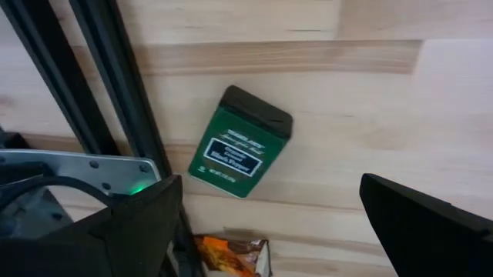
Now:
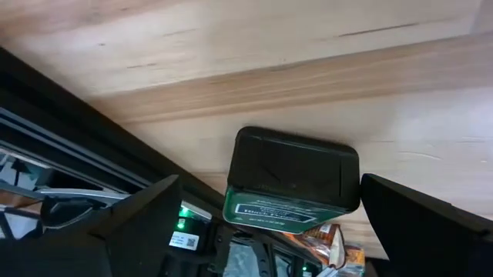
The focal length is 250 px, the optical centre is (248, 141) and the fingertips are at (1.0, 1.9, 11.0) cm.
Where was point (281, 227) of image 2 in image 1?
[230, 186]
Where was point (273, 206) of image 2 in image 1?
[237, 142]
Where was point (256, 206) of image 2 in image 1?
[223, 144]
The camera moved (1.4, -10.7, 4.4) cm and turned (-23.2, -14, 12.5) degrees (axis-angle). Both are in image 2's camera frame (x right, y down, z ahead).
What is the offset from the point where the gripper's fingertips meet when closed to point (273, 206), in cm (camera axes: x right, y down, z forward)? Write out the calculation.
In image 1: (237, 142)
Lens distortion: small
Corrected for the turn = (237, 142) rotated by (23.2, 14, -12.5) degrees = (289, 30)
Shift in y = 30 - 206 = -176 px
Pixels from centre = 30 - 141 = -111 px
Depth = (focal length * move down - pixels from centre * move ahead) / shift = (250 * (-10.7) - (-111) * 4.4) / (-176) = (-2675 - (-488.4)) / (-176) = -2186.6 / (-176) = 12.4 cm
Right of the camera = (x - centre x) * depth / focal length = (273 - 248) * 12.4 / 250 = 1.2 cm
Down from the camera = (y - centre y) * depth / focal length = (206 - 141) * 12.4 / 250 = 3.2 cm
Offset = (right, down, depth) - fingertips = (1.2, 3.2, 12.4) - (1.0, 1.9, 11.0) = (0.2, 1.3, 1.4) cm
If I closed now, would that point be between the fingertips? maybe
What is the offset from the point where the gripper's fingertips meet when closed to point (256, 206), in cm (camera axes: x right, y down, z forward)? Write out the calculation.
In image 1: (223, 144)
Lens distortion: small
Corrected for the turn = (223, 144) rotated by (23.2, 14, -12.5) degrees = (275, 36)
Shift in y = 36 - 206 = -170 px
Pixels from centre = 36 - 141 = -105 px
Depth = (focal length * move down - pixels from centre * move ahead) / shift = (250 * (-10.7) - (-105) * 4.4) / (-170) = (-2675 - (-462)) / (-170) = -2213 / (-170) = 13.0 cm
Right of the camera = (x - centre x) * depth / focal length = (256 - 248) * 13.0 / 250 = 0.4 cm
Down from the camera = (y - centre y) * depth / focal length = (206 - 141) * 13.0 / 250 = 3.4 cm
Offset = (right, down, depth) - fingertips = (0.4, 3.4, 13.0) - (1.0, 1.9, 11.0) = (-0.6, 1.5, 2.0) cm
If I closed now, would that point be between the fingertips? no
